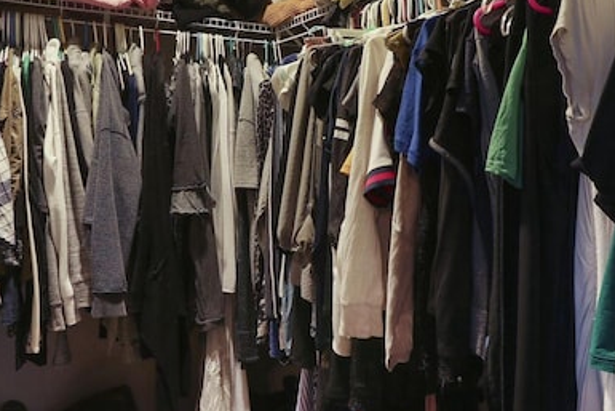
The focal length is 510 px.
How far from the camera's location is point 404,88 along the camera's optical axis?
988mm

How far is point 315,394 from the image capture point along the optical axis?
4.79 ft

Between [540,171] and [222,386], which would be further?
[222,386]

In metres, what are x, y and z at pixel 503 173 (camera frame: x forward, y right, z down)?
(0.77, 0.29, -0.05)

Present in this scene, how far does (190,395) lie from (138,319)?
671mm

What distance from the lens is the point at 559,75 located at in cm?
77

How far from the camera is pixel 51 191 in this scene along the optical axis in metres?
1.45

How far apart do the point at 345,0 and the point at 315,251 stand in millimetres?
793

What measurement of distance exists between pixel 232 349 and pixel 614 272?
1318 mm

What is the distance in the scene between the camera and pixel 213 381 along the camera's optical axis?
1763 mm

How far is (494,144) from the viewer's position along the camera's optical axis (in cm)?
78

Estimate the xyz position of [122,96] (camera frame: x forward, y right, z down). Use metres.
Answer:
(1.59, -0.59, -0.35)

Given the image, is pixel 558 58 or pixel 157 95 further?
pixel 157 95

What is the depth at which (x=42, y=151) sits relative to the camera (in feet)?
4.73

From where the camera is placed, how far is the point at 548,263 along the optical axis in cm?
78

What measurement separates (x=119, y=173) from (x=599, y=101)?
126 centimetres

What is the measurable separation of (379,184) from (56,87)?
3.40ft

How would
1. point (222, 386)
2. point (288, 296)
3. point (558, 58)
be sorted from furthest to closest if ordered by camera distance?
1. point (222, 386)
2. point (288, 296)
3. point (558, 58)

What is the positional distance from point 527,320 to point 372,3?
3.45 ft

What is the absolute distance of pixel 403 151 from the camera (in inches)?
38.0

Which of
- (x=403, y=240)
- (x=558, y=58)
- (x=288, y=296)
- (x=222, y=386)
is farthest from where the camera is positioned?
(x=222, y=386)

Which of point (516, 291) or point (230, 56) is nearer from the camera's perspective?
point (516, 291)

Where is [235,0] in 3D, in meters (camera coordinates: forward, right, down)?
(1.90, -0.28, -0.79)
